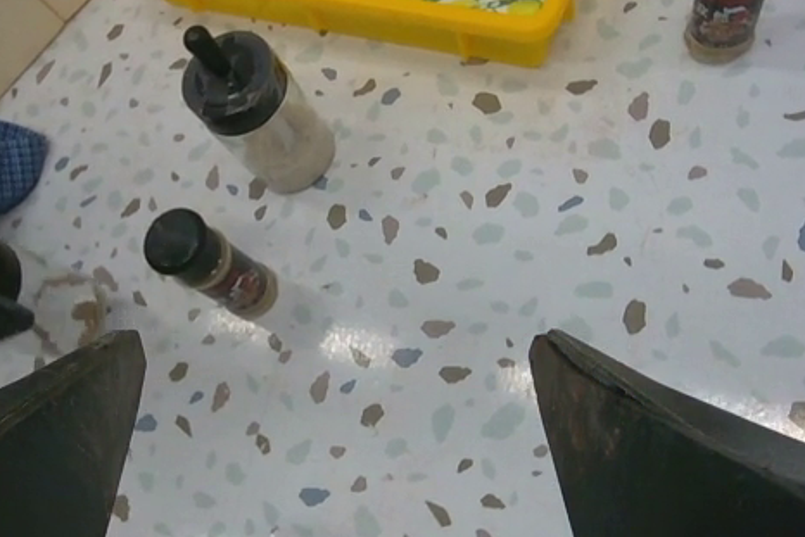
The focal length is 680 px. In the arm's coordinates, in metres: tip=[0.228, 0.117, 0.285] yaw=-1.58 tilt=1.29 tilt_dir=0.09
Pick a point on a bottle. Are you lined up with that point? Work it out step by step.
Bottle: at (240, 90)
Where the gripper would land if lowered straight down: (505, 466)
Offset right in the picture ≈ -0.119 m
Offset up in the picture ≈ 0.207 m
Picture right, in the arm's axes = (cos(yaw), sin(yaw)) = (cos(-1.58), sin(-1.58)) = (-0.009, -1.000)
Picture up, in the arm's axes = (-sin(yaw), cos(yaw)) = (1.000, -0.009)
Move = offset right · picture right + offset up · picture up = -0.119 · (-0.009, -1.000) + 0.207 · (1.000, -0.009) = (0.208, 0.117) m
Goal = tip + move = (0.228, 0.117) + (0.208, 0.117) = (0.436, 0.234) m
Length of the move = √(0.208² + 0.117²) = 0.239 m
Lined up (within 0.02 m)? 0.239 ≥ 0.02, so no
